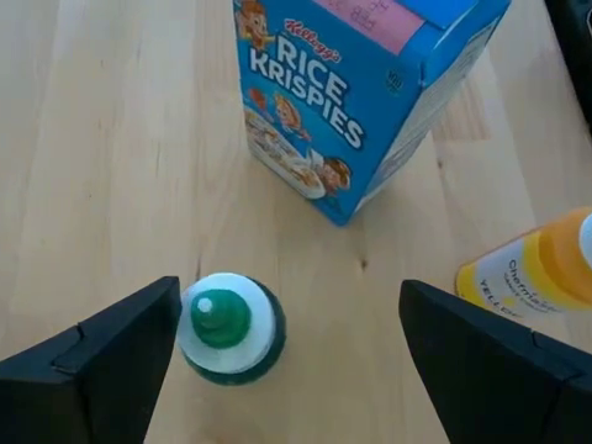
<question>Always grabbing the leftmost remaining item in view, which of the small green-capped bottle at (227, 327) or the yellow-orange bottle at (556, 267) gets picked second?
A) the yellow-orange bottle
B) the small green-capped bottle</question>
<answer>A)</answer>
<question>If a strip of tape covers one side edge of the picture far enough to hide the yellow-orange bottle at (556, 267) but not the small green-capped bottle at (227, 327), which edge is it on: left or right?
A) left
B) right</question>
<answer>B)</answer>
